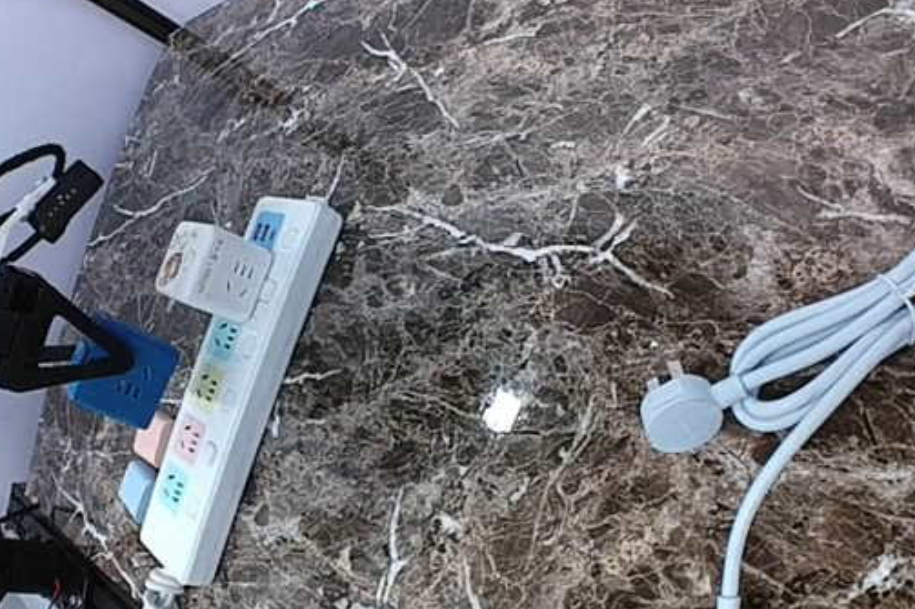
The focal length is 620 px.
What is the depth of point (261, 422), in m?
0.444
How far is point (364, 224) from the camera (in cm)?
43.8
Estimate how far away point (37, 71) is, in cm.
70.7
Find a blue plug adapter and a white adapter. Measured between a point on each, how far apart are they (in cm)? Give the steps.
Blue plug adapter: at (128, 399), depth ≈ 39.1 cm
White adapter: at (211, 271), depth ≈ 40.4 cm
Difference across the image ≈ 10.2 cm
Depth difference = 40.4 − 39.1 = 1.3 cm
Total distance = √(difference across the image² + depth difference²) = √(10.2² + 1.3²) = 10.3 cm
